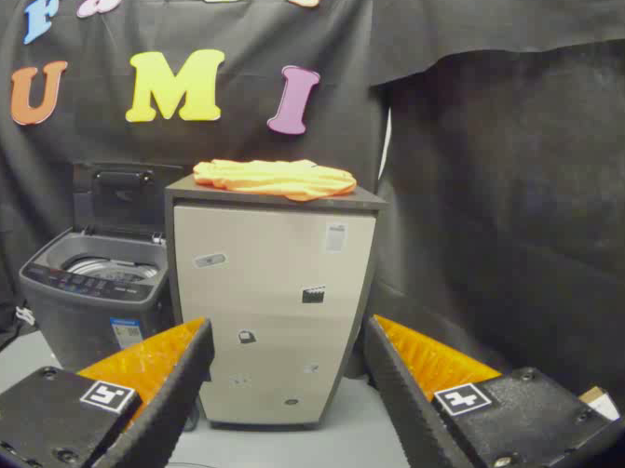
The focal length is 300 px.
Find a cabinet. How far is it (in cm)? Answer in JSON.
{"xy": [275, 304], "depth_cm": 49.9}
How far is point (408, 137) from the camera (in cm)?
92.7
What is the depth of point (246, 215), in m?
0.467
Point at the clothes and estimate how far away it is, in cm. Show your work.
Pixel: (275, 178)
Edges: (194, 179), (357, 181)
Apparent size = √((357 − 194)² + (181 − 179)²) = 163 px
Physical size ≈ 29.5 cm
Distance from the camera = focal length × physical size / apparent size = 300 × 29.5 / 163 = 54.3 cm
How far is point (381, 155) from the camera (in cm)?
108.0
